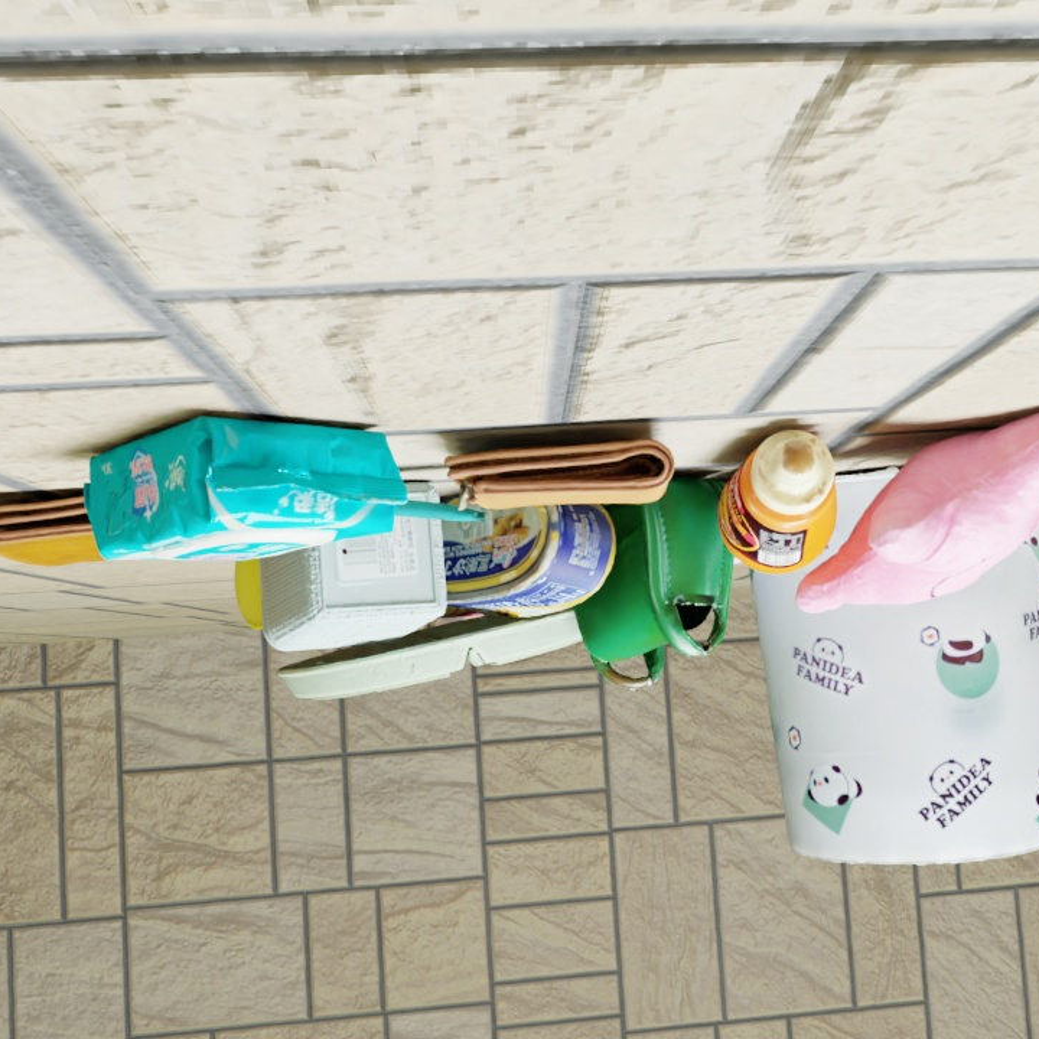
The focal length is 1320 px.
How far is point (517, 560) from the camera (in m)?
0.79
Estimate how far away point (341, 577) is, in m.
0.73
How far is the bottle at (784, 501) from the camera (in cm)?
70.0
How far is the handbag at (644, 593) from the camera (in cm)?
81.8
